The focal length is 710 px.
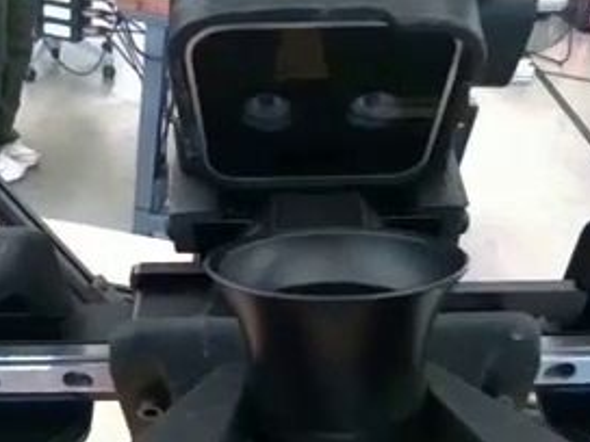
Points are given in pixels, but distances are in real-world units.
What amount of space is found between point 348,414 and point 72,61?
363.5 centimetres

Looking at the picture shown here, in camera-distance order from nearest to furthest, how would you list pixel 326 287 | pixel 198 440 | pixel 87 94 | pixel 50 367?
pixel 198 440 < pixel 326 287 < pixel 50 367 < pixel 87 94

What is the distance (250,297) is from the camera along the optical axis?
0.289ft

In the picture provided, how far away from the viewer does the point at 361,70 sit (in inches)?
4.56

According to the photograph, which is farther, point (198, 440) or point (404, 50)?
point (404, 50)

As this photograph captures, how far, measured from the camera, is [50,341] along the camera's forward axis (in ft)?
0.477

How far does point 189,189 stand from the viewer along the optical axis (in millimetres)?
138

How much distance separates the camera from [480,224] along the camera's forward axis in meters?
2.780

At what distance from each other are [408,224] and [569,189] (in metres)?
3.305

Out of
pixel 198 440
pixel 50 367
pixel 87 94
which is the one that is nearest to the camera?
pixel 198 440

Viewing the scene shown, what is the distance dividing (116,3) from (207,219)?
5.562 ft

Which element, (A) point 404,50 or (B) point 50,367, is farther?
(B) point 50,367

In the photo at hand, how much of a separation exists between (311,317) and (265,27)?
4.6 centimetres

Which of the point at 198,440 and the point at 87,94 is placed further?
the point at 87,94

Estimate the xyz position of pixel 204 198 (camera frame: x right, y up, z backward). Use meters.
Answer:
(-0.018, 0.004, -0.137)

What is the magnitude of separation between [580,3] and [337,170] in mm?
6224

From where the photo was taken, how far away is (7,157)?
2.467 meters

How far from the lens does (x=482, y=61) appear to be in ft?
0.381

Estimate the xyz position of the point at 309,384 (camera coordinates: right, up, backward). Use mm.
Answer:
(2, -21, -89)

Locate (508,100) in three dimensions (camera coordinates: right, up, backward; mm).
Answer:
(1235, 691, -4181)

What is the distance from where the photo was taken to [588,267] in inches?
5.66

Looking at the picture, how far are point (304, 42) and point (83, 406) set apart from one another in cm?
10.2

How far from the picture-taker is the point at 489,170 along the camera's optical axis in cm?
324.7
